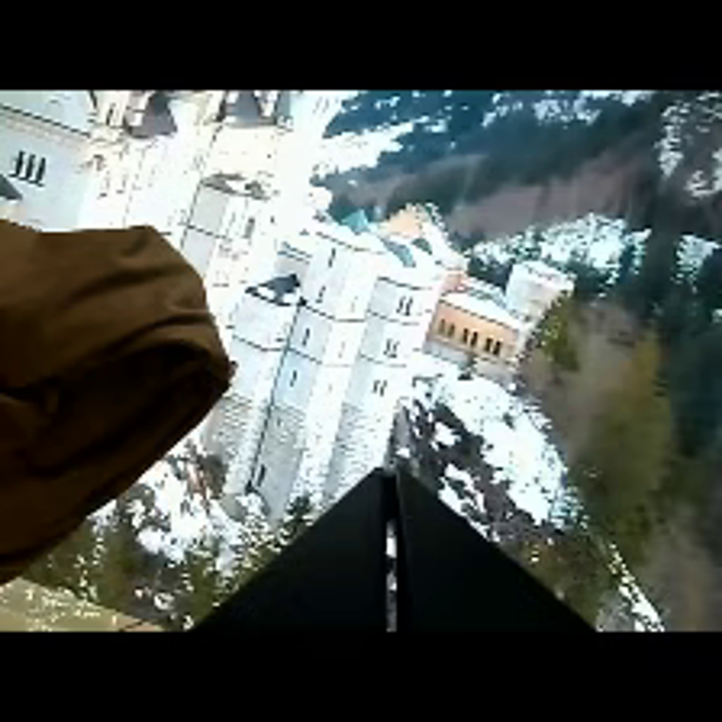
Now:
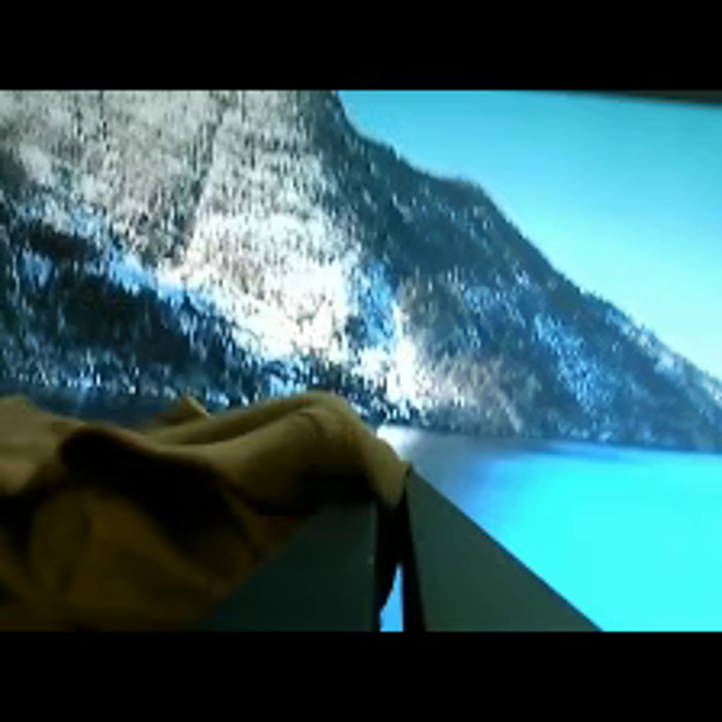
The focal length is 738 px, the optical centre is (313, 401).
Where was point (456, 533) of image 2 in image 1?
on the gripper
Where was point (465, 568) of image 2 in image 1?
on the gripper
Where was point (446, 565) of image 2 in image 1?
on the gripper
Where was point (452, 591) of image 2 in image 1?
on the gripper
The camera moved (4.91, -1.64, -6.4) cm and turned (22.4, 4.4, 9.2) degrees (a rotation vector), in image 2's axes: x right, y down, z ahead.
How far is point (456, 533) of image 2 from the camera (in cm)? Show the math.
Match in image 1: it moves with the camera, so can't triangulate
Depth by eye ≈ 12.8 cm
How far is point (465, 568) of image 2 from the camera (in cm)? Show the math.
Match in image 1: it moves with the camera, so can't triangulate
Depth by eye ≈ 11.5 cm
